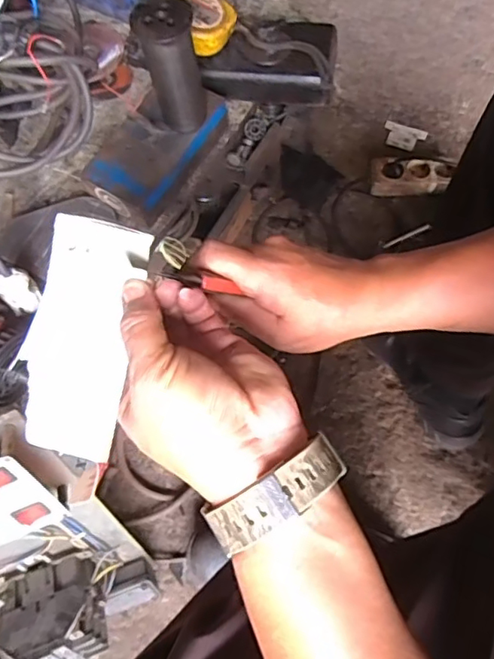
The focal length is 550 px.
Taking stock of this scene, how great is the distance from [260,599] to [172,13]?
458 millimetres

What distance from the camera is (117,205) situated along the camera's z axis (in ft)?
1.937

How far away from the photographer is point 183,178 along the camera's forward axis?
612mm

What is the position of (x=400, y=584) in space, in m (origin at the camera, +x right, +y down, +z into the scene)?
(0.111, 0.183, 0.408)

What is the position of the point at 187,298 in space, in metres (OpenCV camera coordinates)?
(-0.033, -0.019, 0.314)

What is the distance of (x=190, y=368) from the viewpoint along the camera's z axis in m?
0.280

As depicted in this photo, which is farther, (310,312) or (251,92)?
(251,92)

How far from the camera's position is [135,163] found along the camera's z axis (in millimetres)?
575

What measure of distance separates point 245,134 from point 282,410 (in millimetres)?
457

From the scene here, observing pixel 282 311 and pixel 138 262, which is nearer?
pixel 138 262

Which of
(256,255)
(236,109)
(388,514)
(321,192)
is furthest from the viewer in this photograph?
(321,192)

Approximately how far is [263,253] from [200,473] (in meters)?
0.153

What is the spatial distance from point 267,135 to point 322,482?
1.564ft

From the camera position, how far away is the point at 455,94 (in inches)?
38.77

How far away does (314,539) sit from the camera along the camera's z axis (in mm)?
269

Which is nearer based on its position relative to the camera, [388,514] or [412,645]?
[412,645]

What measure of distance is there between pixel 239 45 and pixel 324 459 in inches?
20.46

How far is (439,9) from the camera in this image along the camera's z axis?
104.9 cm

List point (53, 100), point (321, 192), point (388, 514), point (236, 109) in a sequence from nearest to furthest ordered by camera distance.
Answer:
point (53, 100) → point (236, 109) → point (388, 514) → point (321, 192)

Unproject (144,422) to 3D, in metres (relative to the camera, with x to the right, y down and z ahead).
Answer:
(-0.052, 0.047, 0.289)

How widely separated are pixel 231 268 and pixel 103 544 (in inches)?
18.50

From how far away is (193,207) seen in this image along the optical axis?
0.801 metres

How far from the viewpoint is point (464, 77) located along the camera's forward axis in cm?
99.5
